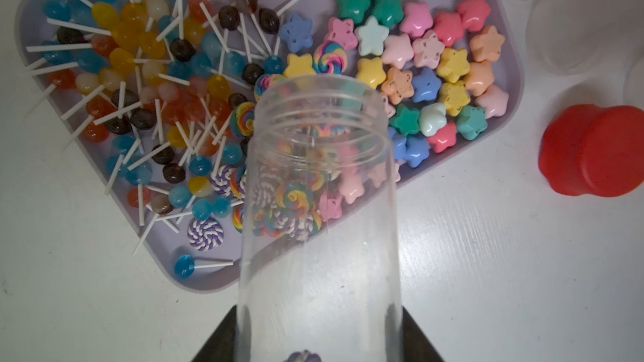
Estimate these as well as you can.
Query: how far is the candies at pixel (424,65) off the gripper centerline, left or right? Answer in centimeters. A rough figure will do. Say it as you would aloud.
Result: Right: eight centimetres
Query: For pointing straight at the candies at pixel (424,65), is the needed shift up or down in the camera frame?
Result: Up
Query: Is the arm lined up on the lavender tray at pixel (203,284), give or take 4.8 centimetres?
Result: No
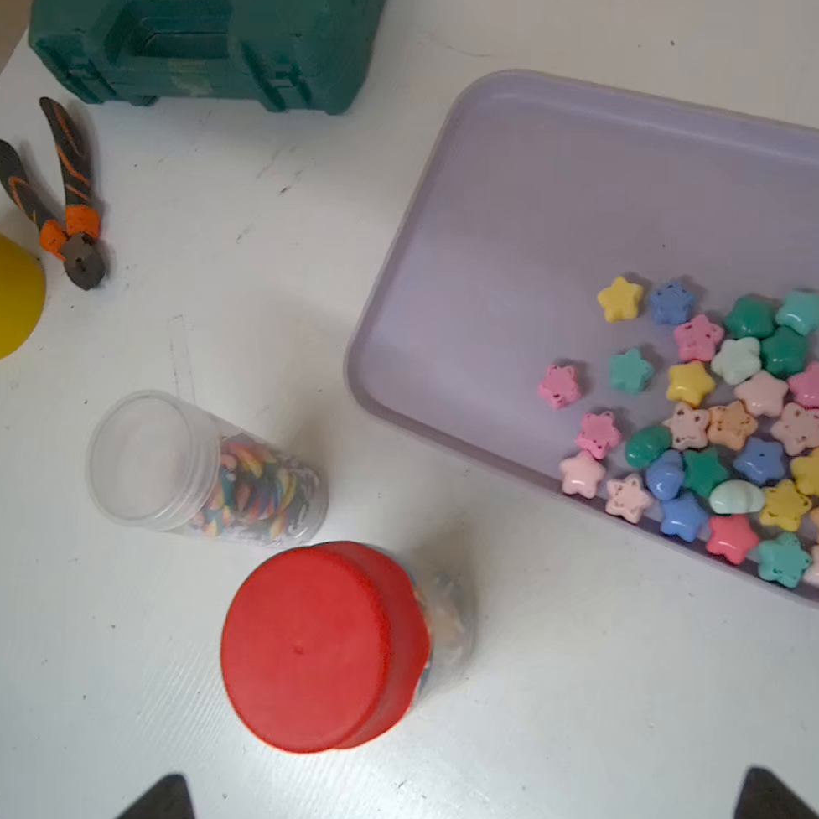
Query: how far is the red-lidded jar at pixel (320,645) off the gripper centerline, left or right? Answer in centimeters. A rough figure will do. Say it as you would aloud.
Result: Left: five centimetres
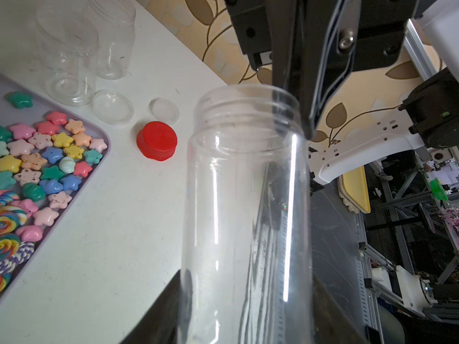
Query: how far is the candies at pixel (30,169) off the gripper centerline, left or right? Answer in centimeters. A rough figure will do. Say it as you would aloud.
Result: Left: twenty-eight centimetres
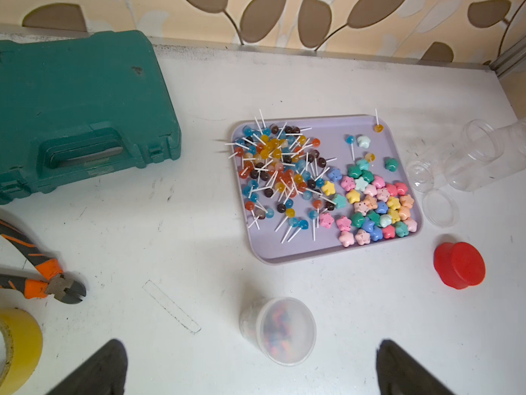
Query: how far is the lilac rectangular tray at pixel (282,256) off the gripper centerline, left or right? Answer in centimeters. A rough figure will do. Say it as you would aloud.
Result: Right: four centimetres
